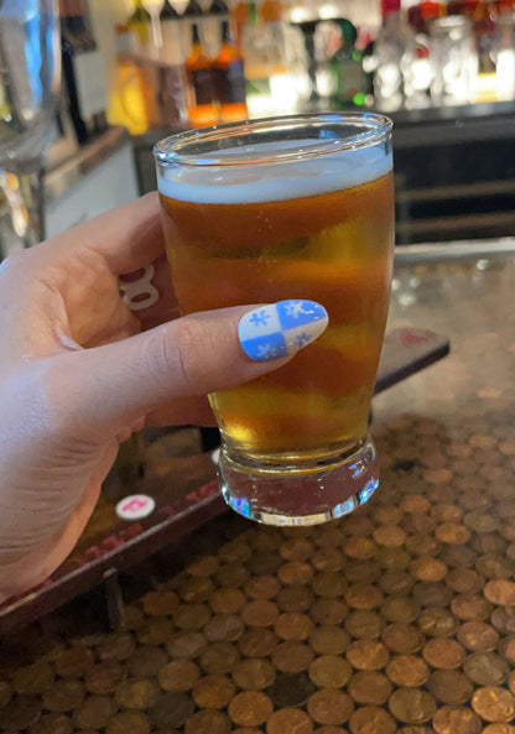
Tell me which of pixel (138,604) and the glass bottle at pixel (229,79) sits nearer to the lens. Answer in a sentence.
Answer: In this photo, of pixel (138,604) and the glass bottle at pixel (229,79), the one closer to the camera is pixel (138,604).
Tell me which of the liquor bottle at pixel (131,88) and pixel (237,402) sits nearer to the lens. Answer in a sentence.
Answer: In this photo, of the liquor bottle at pixel (131,88) and pixel (237,402), the one closer to the camera is pixel (237,402).
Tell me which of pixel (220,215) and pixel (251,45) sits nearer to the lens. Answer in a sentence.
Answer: In this photo, of pixel (220,215) and pixel (251,45), the one closer to the camera is pixel (220,215).
